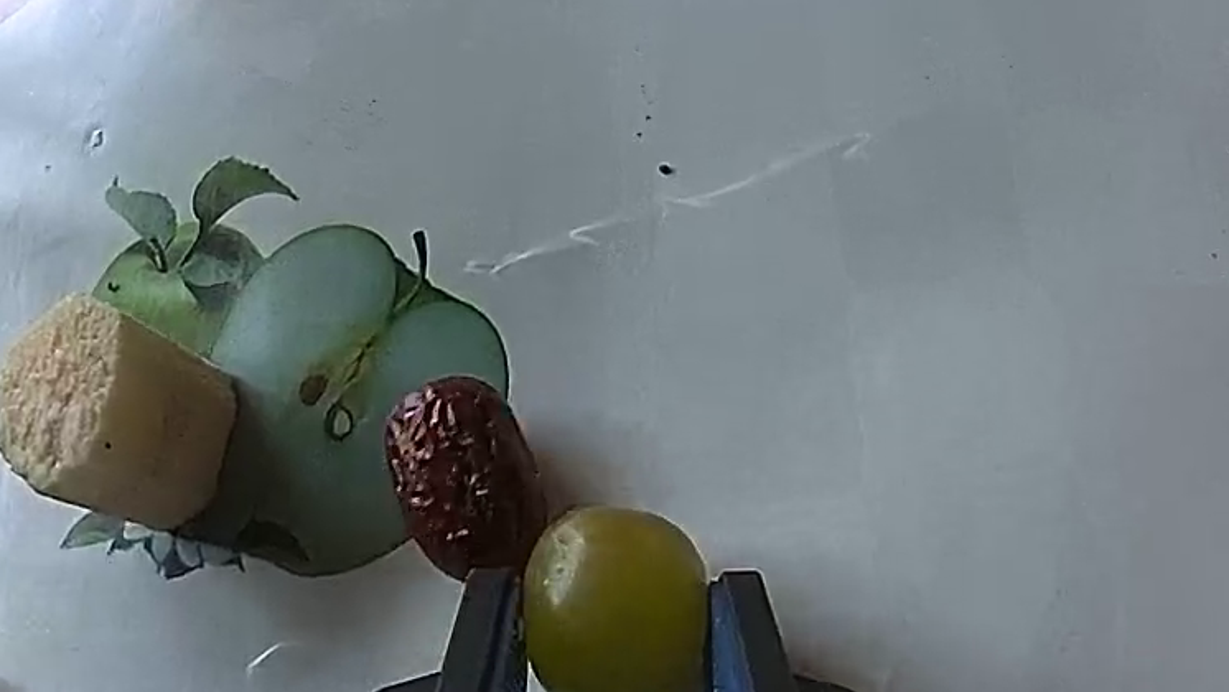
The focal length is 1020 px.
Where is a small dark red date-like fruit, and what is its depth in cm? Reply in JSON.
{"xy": [465, 473], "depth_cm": 13.7}
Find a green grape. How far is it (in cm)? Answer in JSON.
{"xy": [612, 577], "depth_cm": 11.6}
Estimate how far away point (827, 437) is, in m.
0.139
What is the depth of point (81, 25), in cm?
21.7
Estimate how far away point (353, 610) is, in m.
0.149
